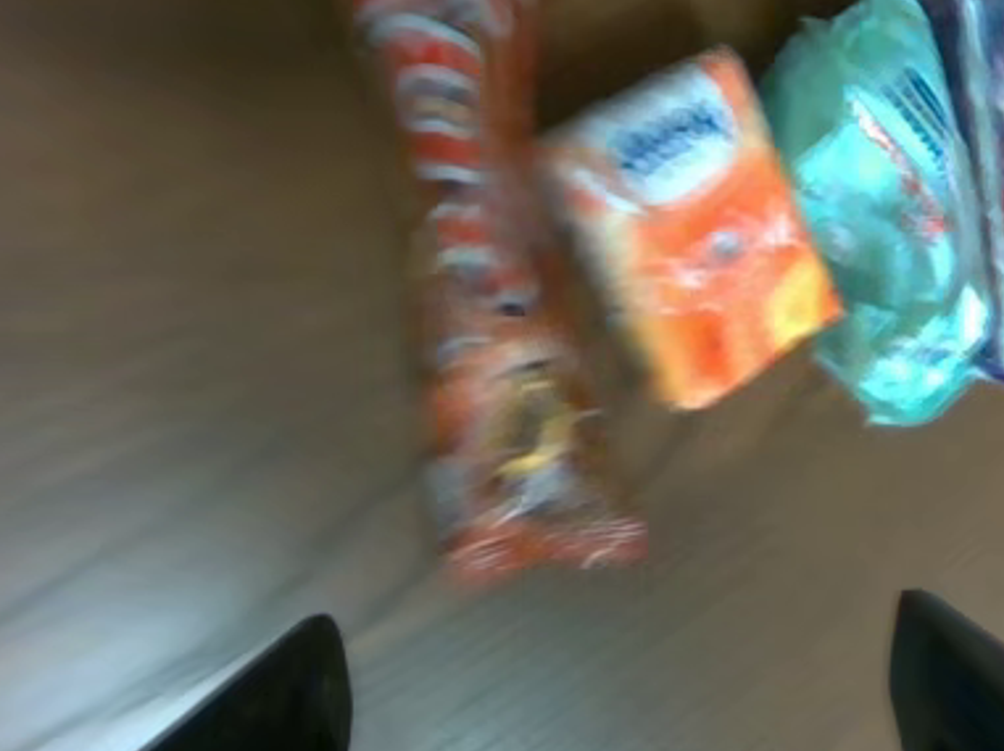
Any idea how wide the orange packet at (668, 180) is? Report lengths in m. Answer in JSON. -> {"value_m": 0.051}
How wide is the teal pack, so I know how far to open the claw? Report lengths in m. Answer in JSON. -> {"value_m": 0.044}
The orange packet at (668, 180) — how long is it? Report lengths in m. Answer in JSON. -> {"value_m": 0.075}
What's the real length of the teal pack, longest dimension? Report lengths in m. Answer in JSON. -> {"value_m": 0.109}
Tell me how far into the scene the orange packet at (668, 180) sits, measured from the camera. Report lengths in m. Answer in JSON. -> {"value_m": 0.196}
